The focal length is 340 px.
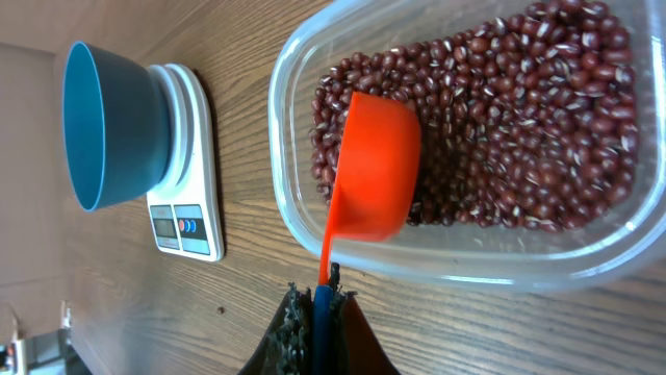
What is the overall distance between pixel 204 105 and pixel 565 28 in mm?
312

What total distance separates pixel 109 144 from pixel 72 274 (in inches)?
32.82

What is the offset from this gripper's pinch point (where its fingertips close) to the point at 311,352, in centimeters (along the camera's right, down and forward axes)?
(-0.3, -0.5, -3.3)

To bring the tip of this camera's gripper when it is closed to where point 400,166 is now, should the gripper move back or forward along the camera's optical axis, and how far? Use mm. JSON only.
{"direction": "forward", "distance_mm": 34}

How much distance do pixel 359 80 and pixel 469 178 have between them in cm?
7.4

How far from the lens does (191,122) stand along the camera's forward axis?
34.0 cm

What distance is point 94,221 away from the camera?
2.353 feet

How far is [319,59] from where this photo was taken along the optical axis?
172 mm

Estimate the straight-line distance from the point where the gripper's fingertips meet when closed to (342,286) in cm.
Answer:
16.1

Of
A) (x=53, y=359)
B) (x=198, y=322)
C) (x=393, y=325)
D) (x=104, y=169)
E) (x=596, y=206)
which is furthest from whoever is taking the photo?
(x=53, y=359)

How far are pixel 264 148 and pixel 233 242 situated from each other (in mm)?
109

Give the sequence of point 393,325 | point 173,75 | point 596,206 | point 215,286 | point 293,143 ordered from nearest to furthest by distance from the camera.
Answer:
point 596,206
point 293,143
point 393,325
point 173,75
point 215,286

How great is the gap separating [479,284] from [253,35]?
285 mm

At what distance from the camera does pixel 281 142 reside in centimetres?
17.8

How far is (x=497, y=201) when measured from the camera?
15.0cm

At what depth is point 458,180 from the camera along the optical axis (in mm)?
163

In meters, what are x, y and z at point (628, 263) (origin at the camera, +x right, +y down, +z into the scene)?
(0.077, 0.020, 0.087)

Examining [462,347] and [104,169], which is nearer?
[462,347]

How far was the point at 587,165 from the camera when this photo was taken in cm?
12.3

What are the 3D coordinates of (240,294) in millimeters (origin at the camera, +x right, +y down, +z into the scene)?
(-91, 110, 344)

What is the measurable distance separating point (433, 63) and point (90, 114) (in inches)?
16.19

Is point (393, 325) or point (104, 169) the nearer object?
point (393, 325)

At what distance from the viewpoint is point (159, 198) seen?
1.347 feet

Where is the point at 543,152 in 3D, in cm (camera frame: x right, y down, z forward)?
(8.8, -1.4, 13.9)

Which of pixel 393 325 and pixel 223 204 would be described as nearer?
pixel 393 325

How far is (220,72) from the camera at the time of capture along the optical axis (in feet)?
1.148

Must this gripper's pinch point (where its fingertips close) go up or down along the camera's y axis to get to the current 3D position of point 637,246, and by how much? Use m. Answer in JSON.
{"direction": "up", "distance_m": 0.020}
